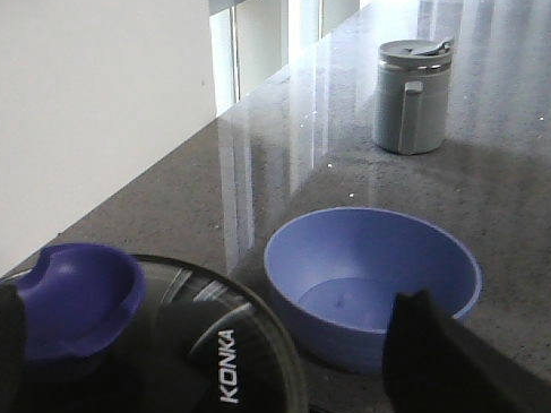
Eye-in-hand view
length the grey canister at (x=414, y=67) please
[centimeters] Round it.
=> 15 cm or so.
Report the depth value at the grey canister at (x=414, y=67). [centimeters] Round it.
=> Roughly 65 cm.
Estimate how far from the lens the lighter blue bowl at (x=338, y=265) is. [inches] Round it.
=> The depth is 18 in.
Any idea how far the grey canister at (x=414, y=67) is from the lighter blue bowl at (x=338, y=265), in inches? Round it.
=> Estimated: 12 in.
